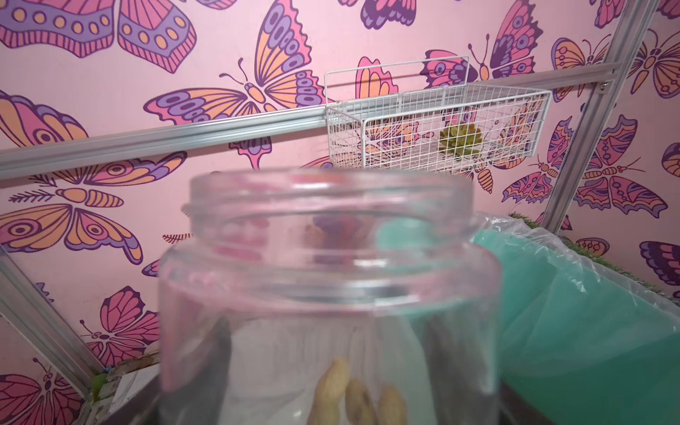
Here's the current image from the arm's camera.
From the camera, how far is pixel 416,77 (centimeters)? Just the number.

44.2

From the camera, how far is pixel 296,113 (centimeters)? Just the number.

39.0

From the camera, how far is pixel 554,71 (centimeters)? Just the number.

48.1

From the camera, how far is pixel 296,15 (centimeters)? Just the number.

35.7

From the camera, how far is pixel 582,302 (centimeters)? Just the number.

24.5

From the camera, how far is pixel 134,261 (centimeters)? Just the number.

41.9

